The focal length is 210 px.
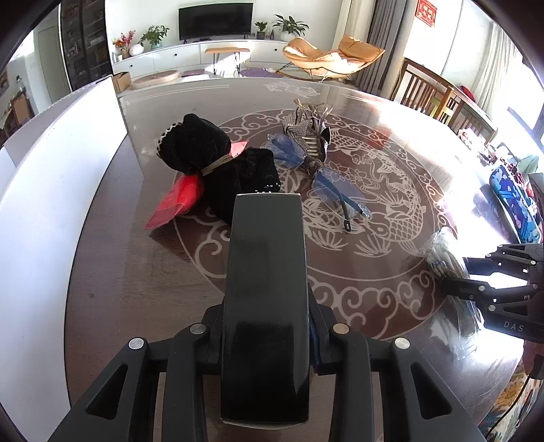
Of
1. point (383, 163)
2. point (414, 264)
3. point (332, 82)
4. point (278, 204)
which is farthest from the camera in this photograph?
point (332, 82)

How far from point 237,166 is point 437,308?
8.71 inches

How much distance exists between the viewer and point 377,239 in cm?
17.4

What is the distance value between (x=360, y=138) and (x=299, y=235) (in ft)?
0.859

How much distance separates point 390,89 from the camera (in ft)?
5.785

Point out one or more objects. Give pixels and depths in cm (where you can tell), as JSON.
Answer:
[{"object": "long white sideboard", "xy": [201, 49]}, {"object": "dark television", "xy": [216, 18]}, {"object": "tan lounge chair", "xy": [327, 56]}, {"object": "glossy patterned counter", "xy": [391, 210], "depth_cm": 19.5}]

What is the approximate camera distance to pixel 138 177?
193mm

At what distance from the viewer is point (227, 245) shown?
160mm

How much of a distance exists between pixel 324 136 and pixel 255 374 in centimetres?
22.7

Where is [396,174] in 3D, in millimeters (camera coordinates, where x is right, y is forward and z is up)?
(175, 233, 83)

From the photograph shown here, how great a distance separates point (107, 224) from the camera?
0.160 m

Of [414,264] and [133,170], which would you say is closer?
[414,264]

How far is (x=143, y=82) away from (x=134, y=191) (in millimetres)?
2616

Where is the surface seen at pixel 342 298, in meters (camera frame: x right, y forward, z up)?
(0.057, 0.144, -0.047)

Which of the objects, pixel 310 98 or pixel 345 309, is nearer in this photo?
pixel 345 309

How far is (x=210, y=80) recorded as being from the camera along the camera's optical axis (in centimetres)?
36.9

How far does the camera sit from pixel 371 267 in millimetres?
159

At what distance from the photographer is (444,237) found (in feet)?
0.476
